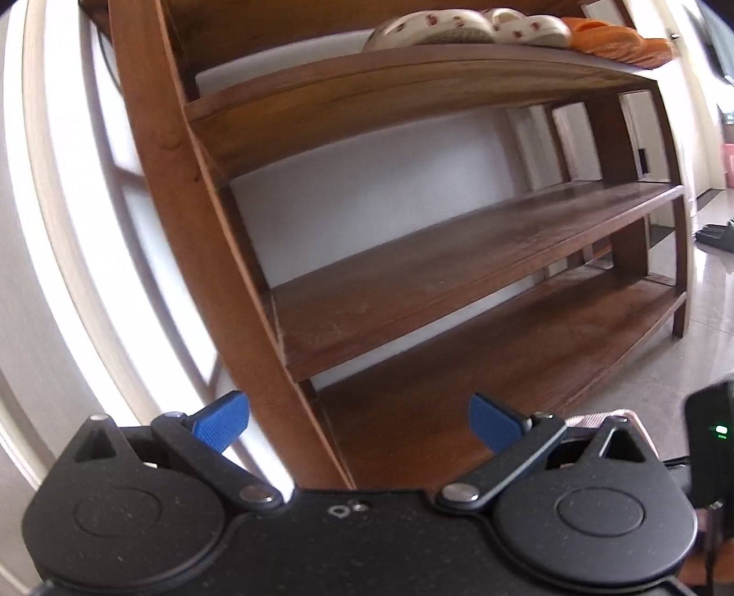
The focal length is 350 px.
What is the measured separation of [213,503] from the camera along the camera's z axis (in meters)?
0.05

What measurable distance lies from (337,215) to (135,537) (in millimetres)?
556

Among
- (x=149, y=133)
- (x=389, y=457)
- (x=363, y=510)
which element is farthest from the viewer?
(x=389, y=457)

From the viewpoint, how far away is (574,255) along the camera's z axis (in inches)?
27.24

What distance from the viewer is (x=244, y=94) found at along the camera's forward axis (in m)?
0.19

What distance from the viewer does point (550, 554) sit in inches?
1.48

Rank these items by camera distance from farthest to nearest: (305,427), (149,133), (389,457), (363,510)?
(389,457)
(305,427)
(149,133)
(363,510)

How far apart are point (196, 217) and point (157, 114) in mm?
82

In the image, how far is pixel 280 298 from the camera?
0.47 meters

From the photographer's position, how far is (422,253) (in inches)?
17.70

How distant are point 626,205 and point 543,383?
0.974ft

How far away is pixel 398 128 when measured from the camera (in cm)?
55.6

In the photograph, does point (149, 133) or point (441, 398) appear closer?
point (149, 133)

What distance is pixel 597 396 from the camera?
45.5 centimetres

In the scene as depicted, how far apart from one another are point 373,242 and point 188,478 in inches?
21.86

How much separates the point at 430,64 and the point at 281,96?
119 mm

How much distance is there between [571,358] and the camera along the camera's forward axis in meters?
0.43

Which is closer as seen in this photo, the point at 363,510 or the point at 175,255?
the point at 363,510

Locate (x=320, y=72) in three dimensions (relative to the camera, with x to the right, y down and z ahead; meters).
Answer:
(-0.032, -0.157, 0.199)

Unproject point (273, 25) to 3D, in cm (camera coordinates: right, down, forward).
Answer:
(-11.5, -34.3, 31.6)

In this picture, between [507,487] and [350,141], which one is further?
[350,141]

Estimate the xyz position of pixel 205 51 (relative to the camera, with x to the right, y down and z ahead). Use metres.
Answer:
(-0.200, -0.312, 0.312)

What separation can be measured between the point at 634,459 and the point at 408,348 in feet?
1.83
